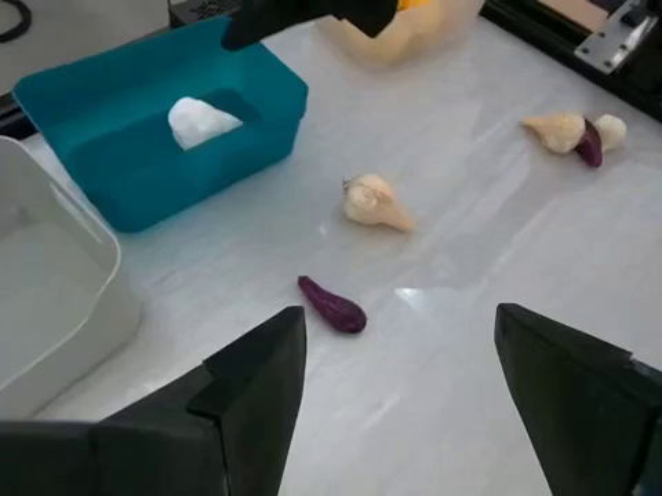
What is the fingertip distance to the dark purple vegetable at (339, 310)? A rough figure will do.
The straight-line distance between the gripper tips and the dark purple vegetable at (339, 310) is 209 mm.
